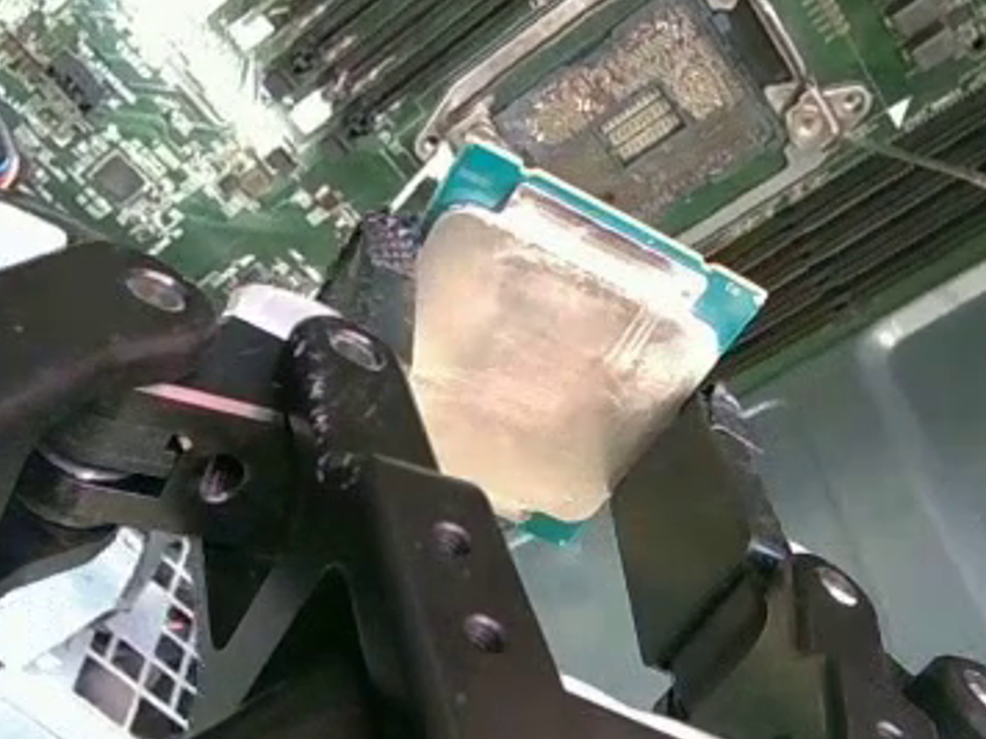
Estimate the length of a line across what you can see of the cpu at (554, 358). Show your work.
Actual size ≈ 4.0 cm
Edges: (414, 283), (667, 420)
Size in pixels = √((667 − 414)² + (420 − 283)²) = 288 px
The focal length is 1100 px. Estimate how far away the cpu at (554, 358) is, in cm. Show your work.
Depth = focal length × actual size ÷ size in pixels = 1100 × 4.0 ÷ 288 = 15.3 cm
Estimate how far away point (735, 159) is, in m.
0.289
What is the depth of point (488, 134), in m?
0.282
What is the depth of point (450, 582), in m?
0.082
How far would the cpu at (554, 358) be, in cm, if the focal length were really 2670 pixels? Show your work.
Depth = focal length × actual size ÷ size in pixels = 2670 × 4.0 ÷ 288 = 37.1 cm
